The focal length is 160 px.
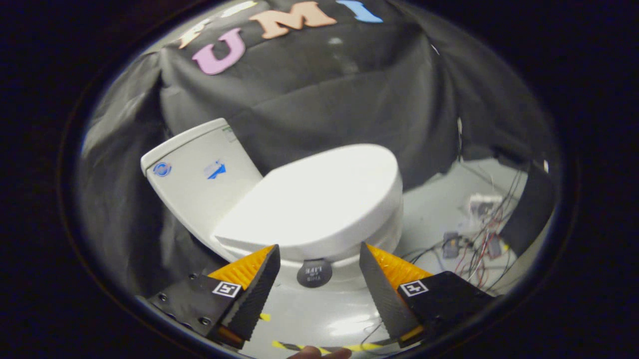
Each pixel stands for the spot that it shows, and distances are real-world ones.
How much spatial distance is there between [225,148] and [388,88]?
804 millimetres

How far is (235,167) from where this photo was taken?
53.7 cm

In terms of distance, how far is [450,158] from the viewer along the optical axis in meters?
0.826

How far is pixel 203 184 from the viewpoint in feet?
1.345

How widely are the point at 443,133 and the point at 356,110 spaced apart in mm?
553

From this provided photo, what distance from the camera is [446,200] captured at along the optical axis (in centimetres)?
67.4

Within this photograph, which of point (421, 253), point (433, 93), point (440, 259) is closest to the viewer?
point (440, 259)

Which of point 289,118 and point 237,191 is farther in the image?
point 289,118

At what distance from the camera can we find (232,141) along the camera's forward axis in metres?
0.543

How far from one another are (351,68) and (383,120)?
0.348 metres

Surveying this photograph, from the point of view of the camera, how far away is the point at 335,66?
1.843 feet

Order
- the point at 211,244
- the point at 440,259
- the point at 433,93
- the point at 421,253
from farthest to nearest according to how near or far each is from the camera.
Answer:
the point at 433,93 → the point at 421,253 → the point at 440,259 → the point at 211,244

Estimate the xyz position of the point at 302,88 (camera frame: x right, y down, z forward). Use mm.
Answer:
(-97, -514, 620)

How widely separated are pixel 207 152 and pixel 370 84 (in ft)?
2.544

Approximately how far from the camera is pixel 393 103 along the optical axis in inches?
26.67

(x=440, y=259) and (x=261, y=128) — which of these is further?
(x=261, y=128)

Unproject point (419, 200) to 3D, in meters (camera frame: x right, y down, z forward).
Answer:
(0.506, 0.088, 0.754)

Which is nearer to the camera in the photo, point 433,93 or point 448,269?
point 448,269

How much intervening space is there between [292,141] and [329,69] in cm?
45.6

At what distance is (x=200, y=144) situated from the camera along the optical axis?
40.8cm

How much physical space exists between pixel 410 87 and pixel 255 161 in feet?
3.113

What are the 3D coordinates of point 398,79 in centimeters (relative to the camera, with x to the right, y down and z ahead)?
(38.4, -63.3, 59.8)

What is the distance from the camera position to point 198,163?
1.314 feet
